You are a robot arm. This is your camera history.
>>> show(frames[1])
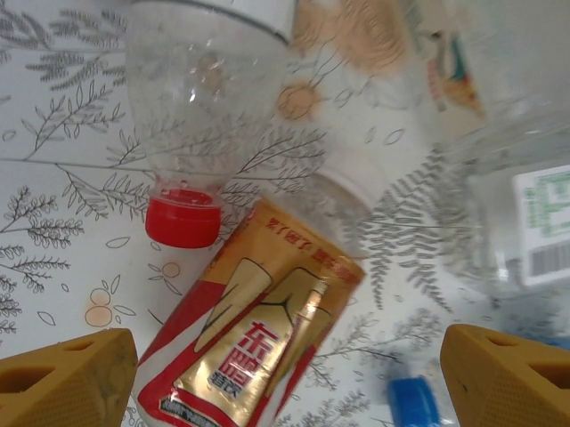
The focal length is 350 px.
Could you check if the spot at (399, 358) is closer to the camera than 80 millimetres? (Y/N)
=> N
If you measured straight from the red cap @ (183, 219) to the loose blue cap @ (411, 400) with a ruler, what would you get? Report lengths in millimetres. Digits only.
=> 144
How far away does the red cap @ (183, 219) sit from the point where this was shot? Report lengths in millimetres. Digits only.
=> 141
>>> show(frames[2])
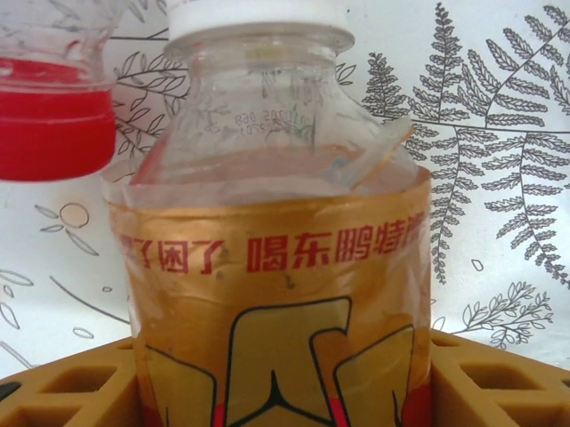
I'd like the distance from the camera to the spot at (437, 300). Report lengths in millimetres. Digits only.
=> 112
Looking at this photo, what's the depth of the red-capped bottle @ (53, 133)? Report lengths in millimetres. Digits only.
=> 65
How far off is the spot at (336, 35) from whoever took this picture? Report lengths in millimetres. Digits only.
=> 76
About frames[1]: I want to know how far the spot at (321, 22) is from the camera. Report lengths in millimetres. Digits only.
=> 178
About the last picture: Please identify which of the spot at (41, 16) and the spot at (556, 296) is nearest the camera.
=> spot at (41, 16)
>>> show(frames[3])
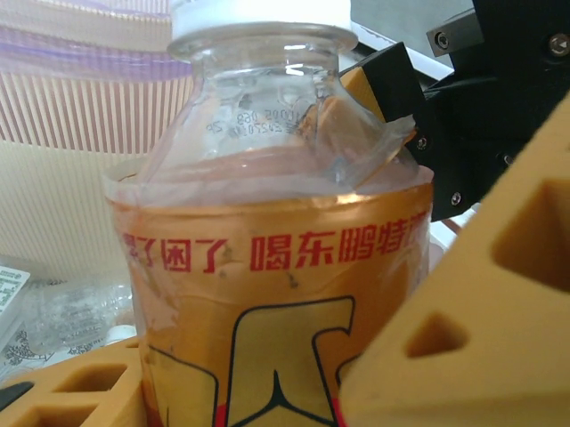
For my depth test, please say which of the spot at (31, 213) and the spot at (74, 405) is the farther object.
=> spot at (31, 213)
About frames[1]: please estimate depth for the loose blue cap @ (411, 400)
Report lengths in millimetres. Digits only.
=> 175
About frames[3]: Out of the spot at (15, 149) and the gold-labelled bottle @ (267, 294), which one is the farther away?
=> spot at (15, 149)
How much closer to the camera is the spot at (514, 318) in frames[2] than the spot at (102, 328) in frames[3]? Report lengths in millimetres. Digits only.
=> 248
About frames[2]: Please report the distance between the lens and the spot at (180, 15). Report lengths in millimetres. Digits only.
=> 70
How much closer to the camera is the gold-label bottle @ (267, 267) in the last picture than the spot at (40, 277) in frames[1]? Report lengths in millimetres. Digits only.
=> 123
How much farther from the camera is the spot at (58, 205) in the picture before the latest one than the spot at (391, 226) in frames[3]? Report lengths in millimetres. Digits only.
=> 52
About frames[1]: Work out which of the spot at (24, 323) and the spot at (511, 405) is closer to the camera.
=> spot at (511, 405)
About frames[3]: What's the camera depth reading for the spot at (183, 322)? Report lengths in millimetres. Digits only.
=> 51
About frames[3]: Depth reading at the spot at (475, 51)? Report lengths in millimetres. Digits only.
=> 113
